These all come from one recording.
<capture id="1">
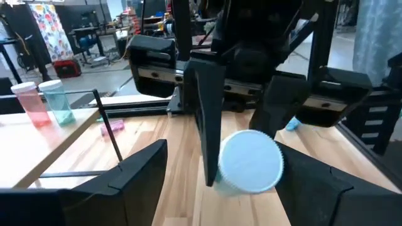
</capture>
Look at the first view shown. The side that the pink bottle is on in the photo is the left.
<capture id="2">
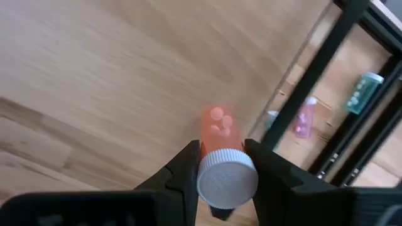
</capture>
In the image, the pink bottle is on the right.
